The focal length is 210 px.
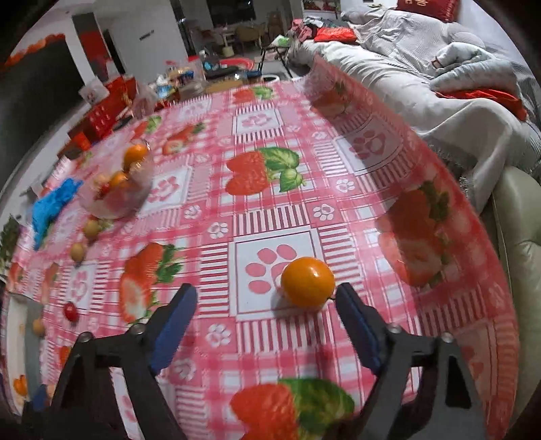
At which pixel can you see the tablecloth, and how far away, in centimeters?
[256, 189], 21.1 centimeters

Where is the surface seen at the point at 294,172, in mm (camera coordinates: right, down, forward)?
(31, -63, 215)

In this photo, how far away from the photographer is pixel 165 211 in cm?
21.7

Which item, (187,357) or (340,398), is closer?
(340,398)

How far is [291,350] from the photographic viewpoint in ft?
0.415

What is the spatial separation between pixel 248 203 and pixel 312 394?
17.4cm

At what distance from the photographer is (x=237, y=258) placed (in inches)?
6.77

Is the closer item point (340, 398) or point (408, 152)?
point (340, 398)

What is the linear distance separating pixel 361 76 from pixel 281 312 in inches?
10.98

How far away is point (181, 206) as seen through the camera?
0.217 metres

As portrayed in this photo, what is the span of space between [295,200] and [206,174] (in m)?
0.116

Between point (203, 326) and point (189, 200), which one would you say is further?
point (189, 200)

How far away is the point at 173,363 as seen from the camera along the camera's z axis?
130 mm

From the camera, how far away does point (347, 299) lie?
0.302 feet

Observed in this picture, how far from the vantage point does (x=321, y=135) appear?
24.4cm

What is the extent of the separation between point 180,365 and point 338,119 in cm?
33.4

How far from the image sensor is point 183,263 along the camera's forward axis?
0.177 meters

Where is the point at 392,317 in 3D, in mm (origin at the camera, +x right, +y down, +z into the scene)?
(94, 63, 123)
